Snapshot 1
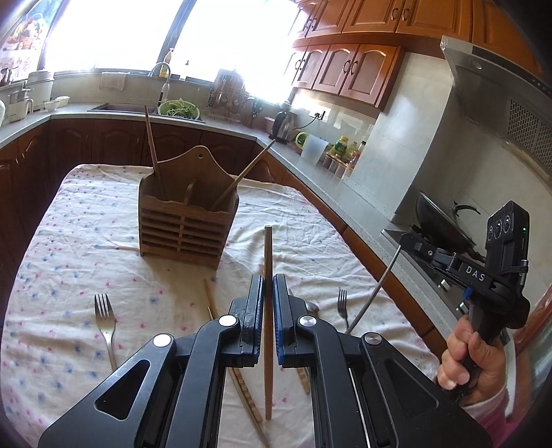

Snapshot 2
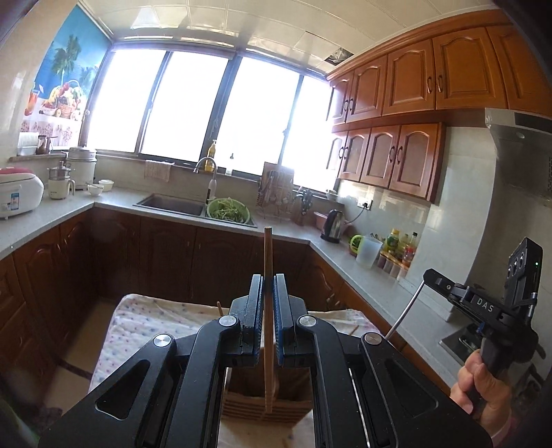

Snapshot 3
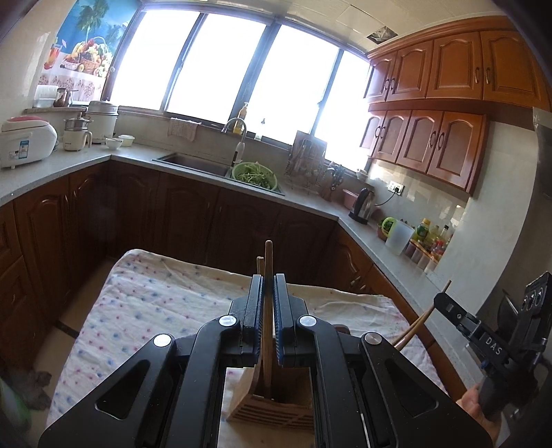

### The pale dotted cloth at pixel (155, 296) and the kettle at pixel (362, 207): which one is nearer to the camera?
The pale dotted cloth

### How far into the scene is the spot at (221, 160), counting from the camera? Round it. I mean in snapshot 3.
156 cm

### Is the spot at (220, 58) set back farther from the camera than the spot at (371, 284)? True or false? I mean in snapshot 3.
True

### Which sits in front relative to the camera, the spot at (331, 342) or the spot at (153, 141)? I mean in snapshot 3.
The spot at (331, 342)

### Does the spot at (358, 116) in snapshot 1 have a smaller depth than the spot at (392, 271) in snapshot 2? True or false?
False

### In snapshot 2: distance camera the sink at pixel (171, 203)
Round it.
147 cm

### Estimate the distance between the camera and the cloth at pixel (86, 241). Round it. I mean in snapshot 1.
28 cm

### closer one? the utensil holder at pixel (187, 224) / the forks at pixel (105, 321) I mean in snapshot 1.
The forks

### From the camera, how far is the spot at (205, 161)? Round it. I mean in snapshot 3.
149 cm

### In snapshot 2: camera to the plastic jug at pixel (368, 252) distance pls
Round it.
110 cm

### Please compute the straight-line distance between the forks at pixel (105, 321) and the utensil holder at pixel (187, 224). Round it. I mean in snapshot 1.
19 cm

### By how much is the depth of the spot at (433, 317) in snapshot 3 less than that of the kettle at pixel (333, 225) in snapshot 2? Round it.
96 cm

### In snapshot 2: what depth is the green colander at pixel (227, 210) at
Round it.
148 cm

